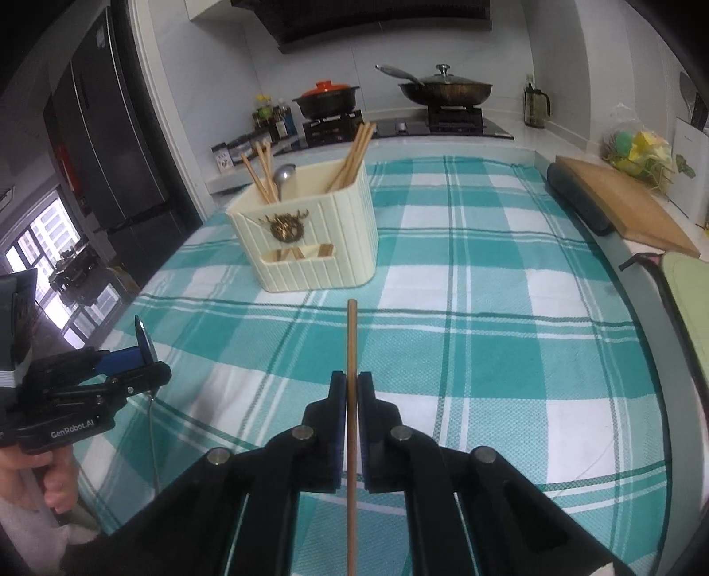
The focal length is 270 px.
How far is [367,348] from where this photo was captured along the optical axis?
263mm

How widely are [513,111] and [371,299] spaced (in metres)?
1.158

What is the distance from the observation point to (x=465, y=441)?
7.05 inches

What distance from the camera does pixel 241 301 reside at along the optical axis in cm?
35.6

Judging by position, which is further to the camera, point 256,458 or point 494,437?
point 494,437

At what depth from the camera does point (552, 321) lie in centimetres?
23.0

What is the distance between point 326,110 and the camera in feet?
2.462

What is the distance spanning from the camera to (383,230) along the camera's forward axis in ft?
1.331

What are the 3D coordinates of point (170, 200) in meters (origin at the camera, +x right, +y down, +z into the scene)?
(-0.660, -0.393, 0.792)

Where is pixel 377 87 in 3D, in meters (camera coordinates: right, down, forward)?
(0.120, -0.936, 0.879)

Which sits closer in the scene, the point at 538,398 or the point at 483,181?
the point at 538,398

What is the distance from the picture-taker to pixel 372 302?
0.305 m

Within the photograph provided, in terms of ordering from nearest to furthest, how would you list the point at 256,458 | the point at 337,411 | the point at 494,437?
the point at 256,458 < the point at 337,411 < the point at 494,437

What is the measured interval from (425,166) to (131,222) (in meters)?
1.278

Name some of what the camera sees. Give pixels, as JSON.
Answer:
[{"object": "wooden chopstick", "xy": [352, 337]}, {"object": "cutting board", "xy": [621, 204]}, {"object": "dark roll", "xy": [576, 204]}]

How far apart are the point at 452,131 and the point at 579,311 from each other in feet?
2.151

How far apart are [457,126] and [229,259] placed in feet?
2.457

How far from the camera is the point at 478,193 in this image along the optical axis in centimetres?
44.2
